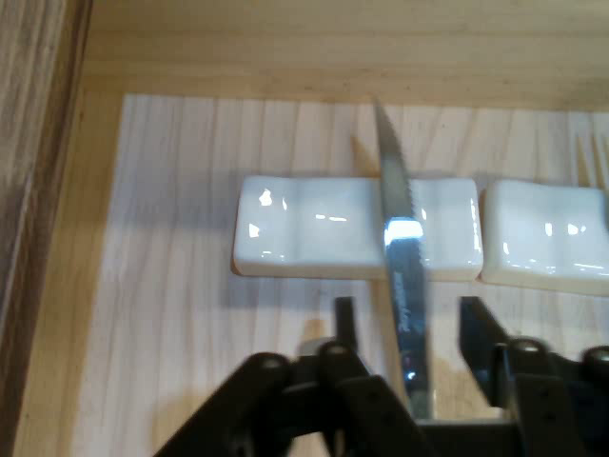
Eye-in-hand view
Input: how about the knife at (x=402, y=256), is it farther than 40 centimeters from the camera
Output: no
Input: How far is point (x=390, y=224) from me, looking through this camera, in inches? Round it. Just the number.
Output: 10
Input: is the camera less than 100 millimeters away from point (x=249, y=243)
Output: no
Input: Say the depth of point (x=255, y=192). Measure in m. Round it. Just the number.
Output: 0.26
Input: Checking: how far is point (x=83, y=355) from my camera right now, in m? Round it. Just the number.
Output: 0.26
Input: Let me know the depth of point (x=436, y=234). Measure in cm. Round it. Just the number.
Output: 25
